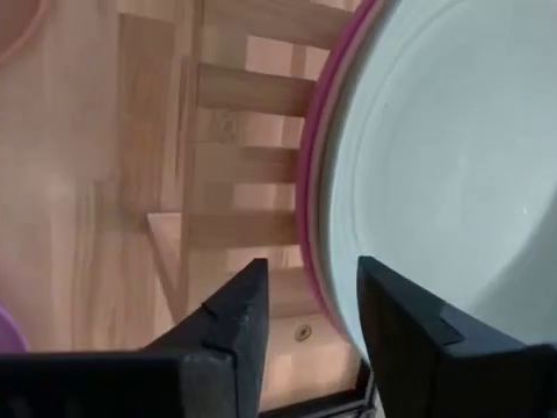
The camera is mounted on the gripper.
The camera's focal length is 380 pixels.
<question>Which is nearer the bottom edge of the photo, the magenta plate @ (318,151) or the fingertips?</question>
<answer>the fingertips</answer>
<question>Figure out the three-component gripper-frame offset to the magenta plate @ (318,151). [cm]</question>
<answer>right 0, up 3 and forward 2</answer>
